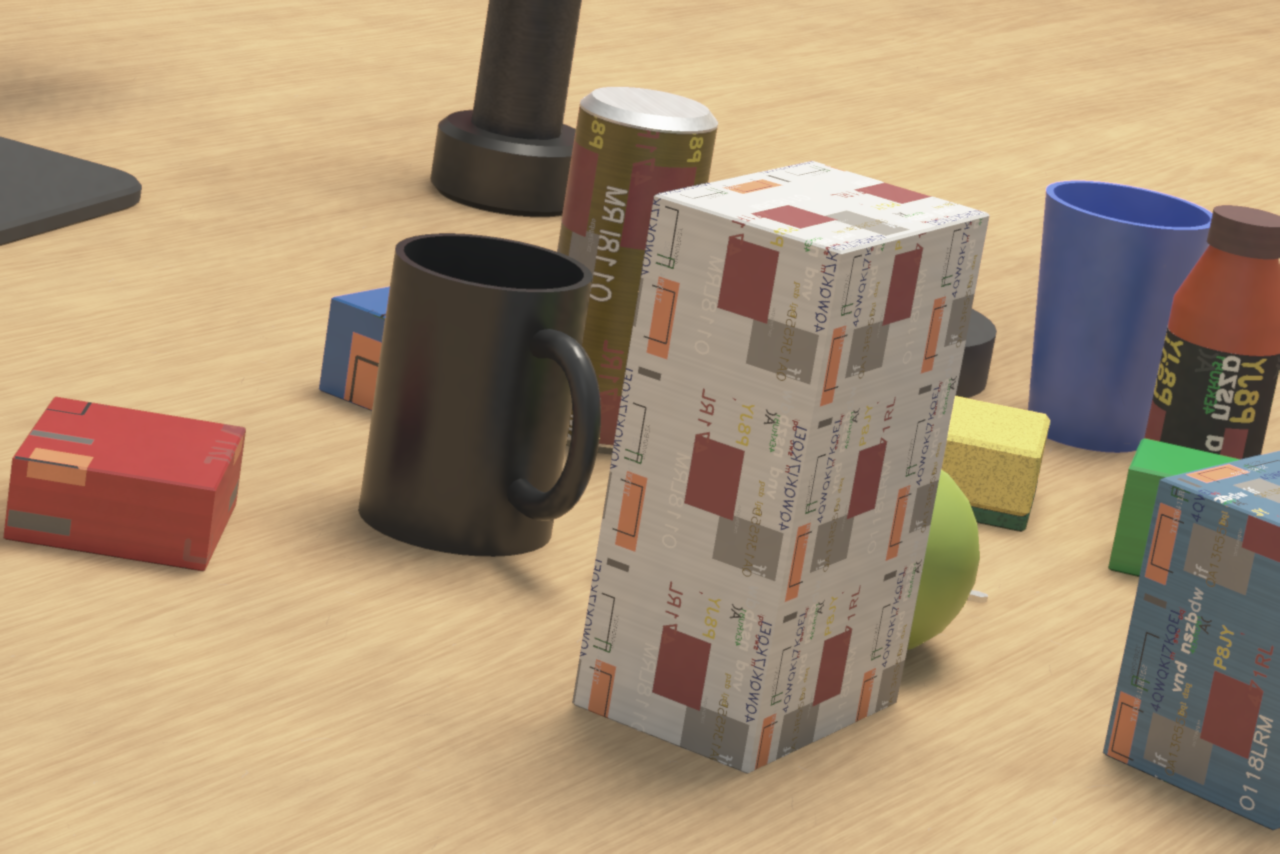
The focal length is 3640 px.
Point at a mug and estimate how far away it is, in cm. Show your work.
Position in the image: (480, 396)
Endpoints: (467, 555), (512, 240)
Size in pixels = √((512 − 467)² + (555 − 240)²) = 318 px
Physical size ≈ 11.7 cm
Depth = focal length × physical size / size in pixels = 3640 × 11.7 / 318 = 133.9 cm
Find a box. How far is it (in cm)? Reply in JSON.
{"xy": [125, 483], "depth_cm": 119.9}
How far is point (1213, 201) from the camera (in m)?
2.000
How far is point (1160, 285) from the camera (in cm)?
147.8
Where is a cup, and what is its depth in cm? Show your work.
Position in the image: (1107, 307)
Endpoints: (1103, 451), (1130, 186)
Size in pixels = √((1130 − 1103)² + (451 − 186)²) = 266 px
Physical size ≈ 11.6 cm
Depth = focal length × physical size / size in pixels = 3640 × 11.6 / 266 = 158.7 cm
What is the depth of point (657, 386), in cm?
110.7
